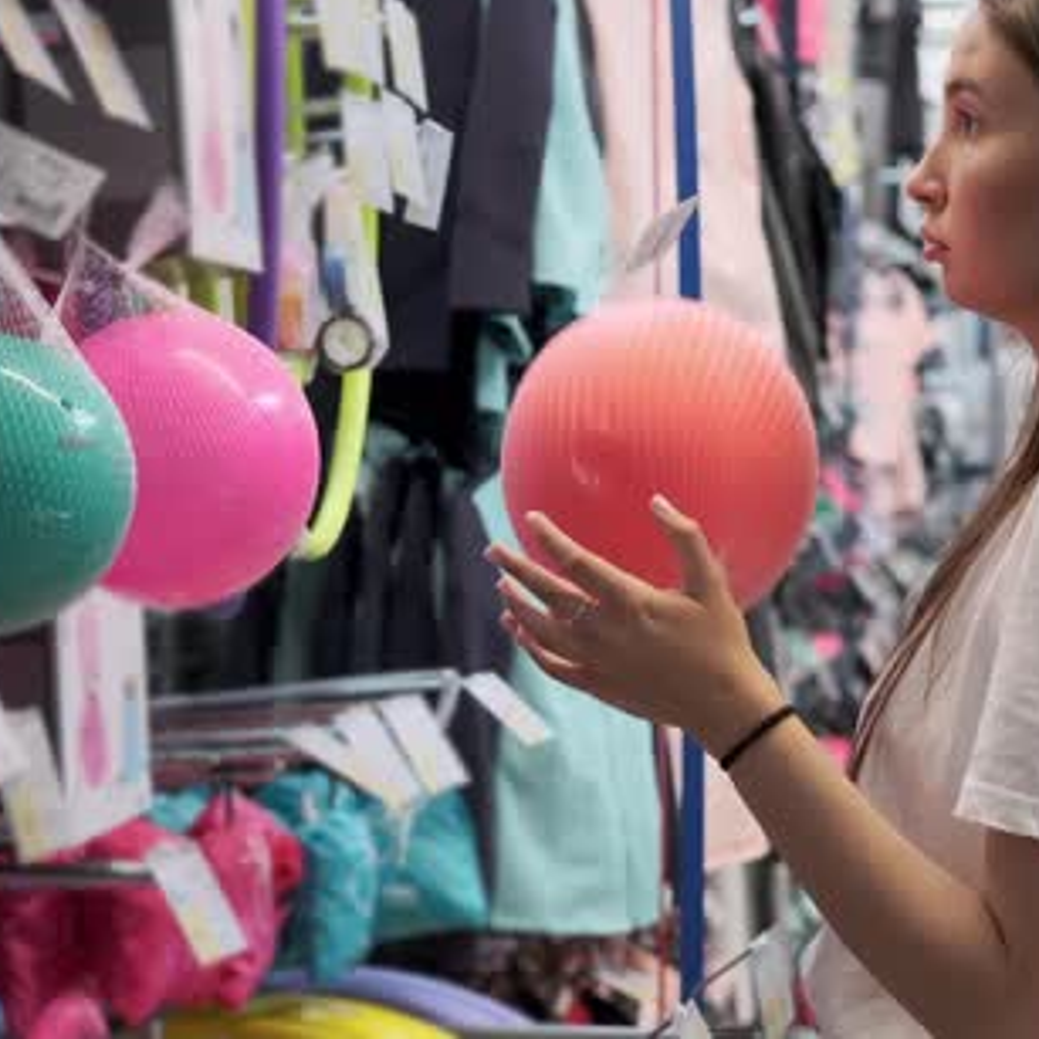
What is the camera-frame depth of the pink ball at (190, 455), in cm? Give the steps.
Edge pixels: (197, 307), (197, 608)
True size across the view ≈ 21.5 cm
Apparent size = 608 − 307 = 301 px
Focal length ≈ 2450 px
Depth = focal length × true size / apparent size = 2450 × 21.5 / 301 = 175.0 cm
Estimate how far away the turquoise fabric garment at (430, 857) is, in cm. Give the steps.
Edge pixels: (435, 796), (434, 934)
True size across the view ≈ 16.9 cm
Apparent size = √((435 − 434)² + (934 − 796)²) = 138 px
Depth = focal length × true size / apparent size = 2450 × 16.9 / 138 = 300.0 cm
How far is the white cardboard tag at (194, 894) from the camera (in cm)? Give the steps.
Edge pixels: (165, 839), (226, 959)
True size across the view ≈ 11.4 cm
Apparent size = √((226 − 165)² + (959 − 839)²) = 135 px
Depth = focal length × true size / apparent size = 2450 × 11.4 / 135 = 206.9 cm
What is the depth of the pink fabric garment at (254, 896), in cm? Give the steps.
Edge pixels: (238, 791), (231, 1008)
True size across the view ≈ 21.5 cm
Apparent size = √((238 − 231)² + (1008 − 791)²) = 217 px
Depth = focal length × true size / apparent size = 2450 × 21.5 / 217 = 242.7 cm
